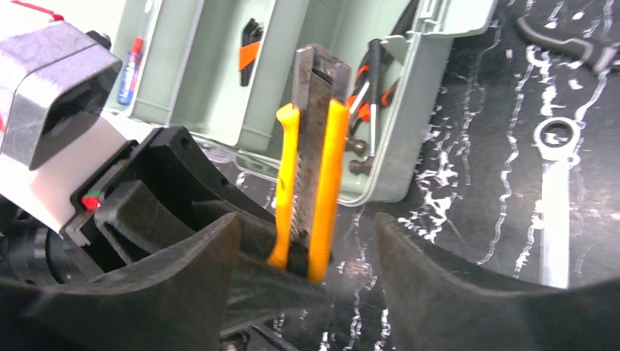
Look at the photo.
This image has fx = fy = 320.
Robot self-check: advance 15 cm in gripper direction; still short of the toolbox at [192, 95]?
yep
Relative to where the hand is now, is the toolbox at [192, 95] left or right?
Left for the toolbox at [192, 95].
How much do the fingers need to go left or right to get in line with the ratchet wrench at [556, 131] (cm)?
23.8 cm to the right or so.
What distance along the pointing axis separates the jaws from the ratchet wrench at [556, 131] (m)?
The ratchet wrench at [556, 131] is 0.135 m ahead.
